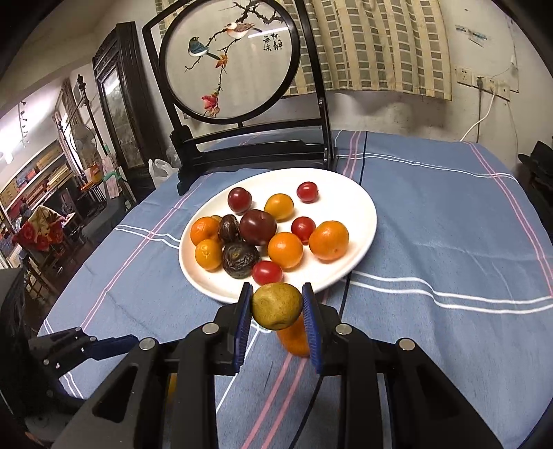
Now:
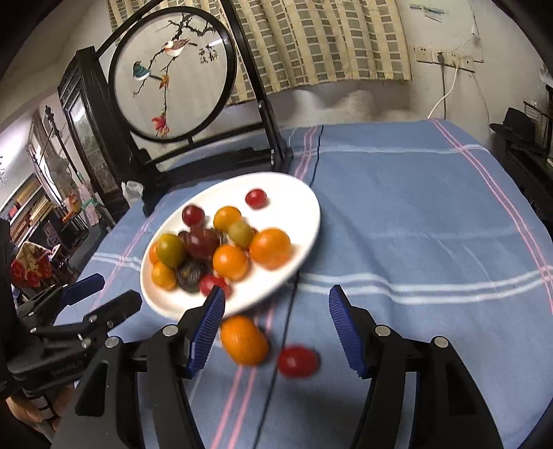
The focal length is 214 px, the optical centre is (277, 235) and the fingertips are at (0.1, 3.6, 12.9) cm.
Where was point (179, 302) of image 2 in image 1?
[222, 285]
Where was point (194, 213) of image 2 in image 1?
[241, 196]
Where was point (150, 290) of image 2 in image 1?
[191, 268]
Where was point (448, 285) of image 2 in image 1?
[479, 297]
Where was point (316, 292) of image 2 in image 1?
[367, 290]
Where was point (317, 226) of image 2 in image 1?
[374, 226]
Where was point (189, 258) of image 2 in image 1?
[239, 240]
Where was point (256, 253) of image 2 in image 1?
[316, 244]
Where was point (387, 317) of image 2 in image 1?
[430, 319]
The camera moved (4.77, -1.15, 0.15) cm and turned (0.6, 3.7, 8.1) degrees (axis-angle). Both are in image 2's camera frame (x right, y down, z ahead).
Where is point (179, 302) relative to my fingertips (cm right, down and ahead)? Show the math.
In image 1: (222, 285)
Lens distortion: too large to triangulate
Depth ~ 22.6 cm
Right of the camera ~ -11.7 cm
Down from the camera ~ 8.0 cm
From the fingertips = (right, down, depth) - fingertips = (-11.7, 8.0, 22.6) - (0.1, 3.6, 12.9) = (-11.8, 4.4, 9.7) cm
Between the fingers? no
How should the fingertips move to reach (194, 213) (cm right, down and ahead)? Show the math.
In image 1: (241, 196)
Lens distortion: too large to triangulate
Depth ~ 31.2 cm
Right of the camera ~ -13.0 cm
Down from the camera ~ -3.4 cm
From the fingertips = (right, down, depth) - fingertips = (-13.0, -3.4, 31.2) - (0.1, 3.6, 12.9) = (-13.1, -7.0, 18.3) cm
Between the fingers? no
